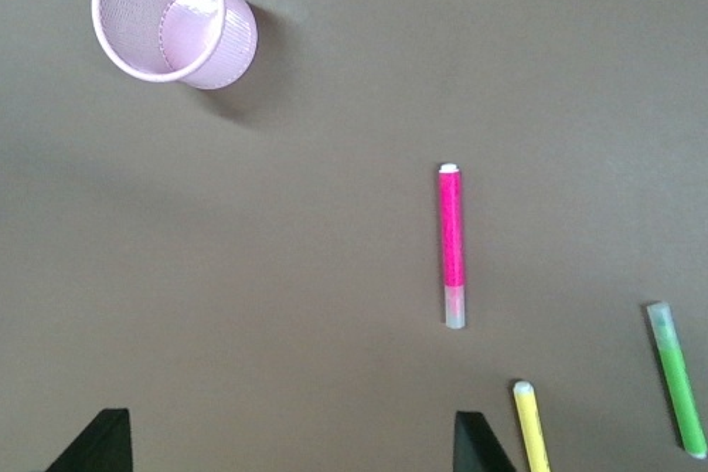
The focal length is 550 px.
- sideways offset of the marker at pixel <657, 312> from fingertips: 268 millimeters to the right
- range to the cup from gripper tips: 377 millimeters
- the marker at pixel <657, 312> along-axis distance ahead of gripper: 261 millimeters
